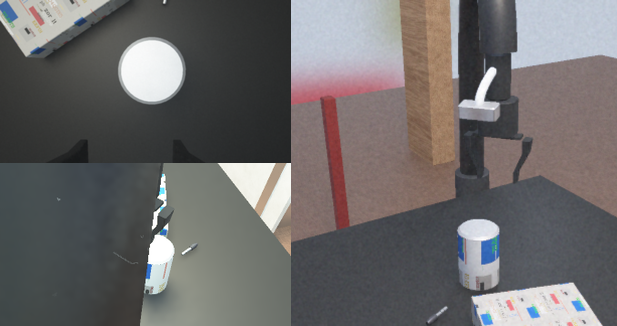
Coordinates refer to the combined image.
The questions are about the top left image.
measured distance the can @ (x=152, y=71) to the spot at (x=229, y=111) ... 0.189 metres.
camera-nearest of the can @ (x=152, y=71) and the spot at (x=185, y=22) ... The can @ (x=152, y=71).
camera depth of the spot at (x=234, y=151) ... 0.327 metres.
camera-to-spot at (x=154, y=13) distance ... 0.306 metres.
